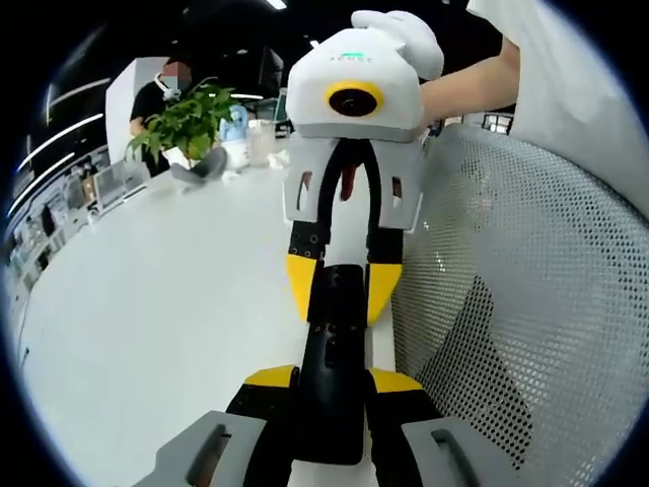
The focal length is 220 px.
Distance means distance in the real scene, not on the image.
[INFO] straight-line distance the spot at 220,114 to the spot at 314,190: 566 mm.
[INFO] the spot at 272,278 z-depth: 197 mm.
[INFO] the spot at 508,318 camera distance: 107 mm.
